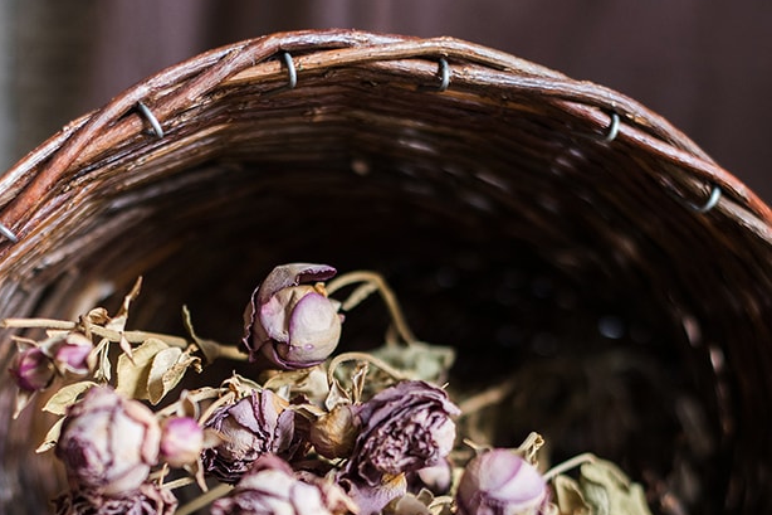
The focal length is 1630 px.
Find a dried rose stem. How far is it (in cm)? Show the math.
Position in the image: (370, 290)
Edge pixels: (341, 275), (415, 338)
Size in pixels = √((415 - 341)² + (338 - 275)²) = 97 px
Actual size ≈ 2.7 cm
Depth = focal length · actual size / size in pixels = 1630 · 2.7 / 97 = 45.4 cm
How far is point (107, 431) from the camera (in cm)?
34.0
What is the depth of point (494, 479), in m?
0.349
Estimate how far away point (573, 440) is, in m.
0.557
